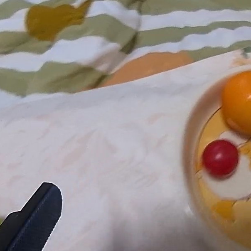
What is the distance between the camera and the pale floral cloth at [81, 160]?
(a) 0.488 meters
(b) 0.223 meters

b

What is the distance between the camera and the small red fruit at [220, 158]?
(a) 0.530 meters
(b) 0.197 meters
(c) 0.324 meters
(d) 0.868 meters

b

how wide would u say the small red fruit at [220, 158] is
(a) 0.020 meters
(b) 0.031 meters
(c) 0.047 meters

b

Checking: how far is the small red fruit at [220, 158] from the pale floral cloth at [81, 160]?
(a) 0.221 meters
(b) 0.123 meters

b

